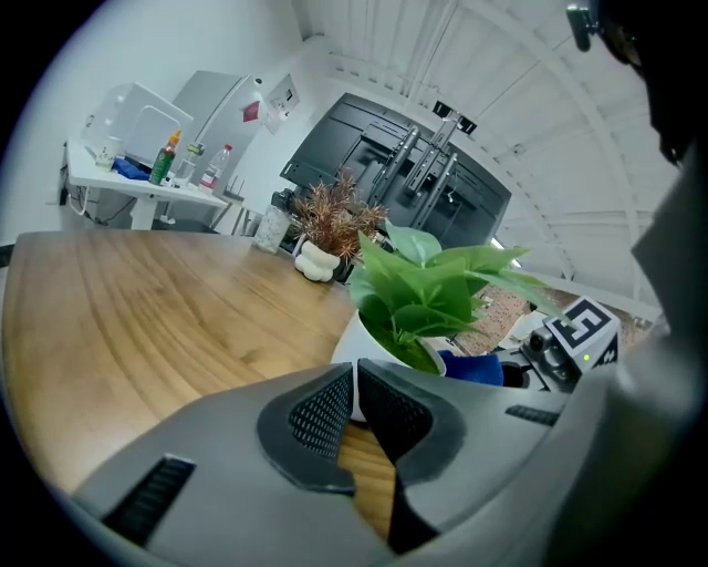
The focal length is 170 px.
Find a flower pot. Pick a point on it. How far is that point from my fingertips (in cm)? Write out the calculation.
Where the fingertips would meet: at (366, 358), depth ≈ 11.0 cm
Flower pot: at (315, 265), depth ≈ 41.4 cm
Ahead = object depth - fingertip depth = 41.4 - 11.0 = 30.4 cm
Right of the fingertips ≈ -10.8 cm
Down from the fingertips ≈ -9.6 cm
Straight-line distance = sqrt(ahead^2 + right^2 + down^2) = sqrt(30.4^2 + (-10.8)^2 + (-9.6)^2) = 33.7 cm
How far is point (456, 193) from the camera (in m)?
0.665
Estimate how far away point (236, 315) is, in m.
0.166
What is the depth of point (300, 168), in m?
0.763
